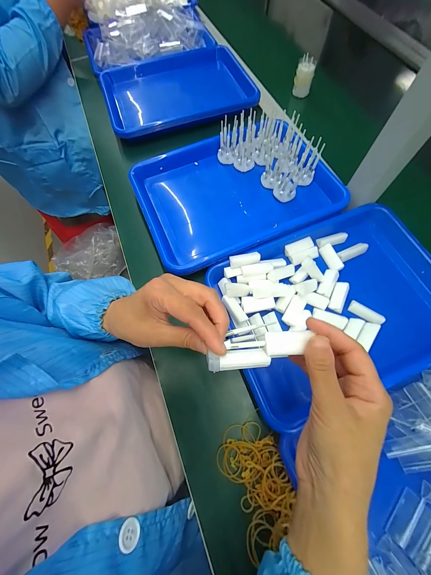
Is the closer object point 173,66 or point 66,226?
point 173,66

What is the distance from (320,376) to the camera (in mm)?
181

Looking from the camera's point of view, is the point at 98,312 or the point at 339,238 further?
the point at 339,238

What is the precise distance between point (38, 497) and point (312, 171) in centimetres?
52.6

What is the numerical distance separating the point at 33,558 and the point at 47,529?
0.013 m

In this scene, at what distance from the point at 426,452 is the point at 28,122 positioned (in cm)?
113.7

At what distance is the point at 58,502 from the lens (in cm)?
16.7

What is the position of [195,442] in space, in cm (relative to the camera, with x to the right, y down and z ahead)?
(-2.6, 19.8, 29.7)

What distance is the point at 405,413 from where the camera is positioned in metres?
0.288

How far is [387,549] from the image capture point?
0.247 meters

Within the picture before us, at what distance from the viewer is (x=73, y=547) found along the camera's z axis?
0.525 ft

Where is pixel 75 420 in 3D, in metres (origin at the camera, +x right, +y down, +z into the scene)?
(-0.121, 0.115, 0.200)

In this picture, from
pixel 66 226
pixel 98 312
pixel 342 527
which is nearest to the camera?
pixel 342 527

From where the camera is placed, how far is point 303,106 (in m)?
0.591

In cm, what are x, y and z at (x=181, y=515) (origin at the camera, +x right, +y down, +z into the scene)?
(-3.8, 25.6, 26.1)

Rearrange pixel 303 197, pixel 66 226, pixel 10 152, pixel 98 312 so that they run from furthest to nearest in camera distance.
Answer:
pixel 66 226 > pixel 10 152 > pixel 303 197 > pixel 98 312

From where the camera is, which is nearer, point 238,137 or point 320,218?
point 320,218

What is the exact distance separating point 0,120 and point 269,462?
41.79 inches

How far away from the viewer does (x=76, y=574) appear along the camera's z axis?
154 millimetres

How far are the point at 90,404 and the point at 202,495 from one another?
0.589 feet

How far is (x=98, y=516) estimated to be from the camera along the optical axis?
0.180 metres

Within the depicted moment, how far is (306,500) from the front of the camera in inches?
6.75

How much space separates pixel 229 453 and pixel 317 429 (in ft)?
0.557
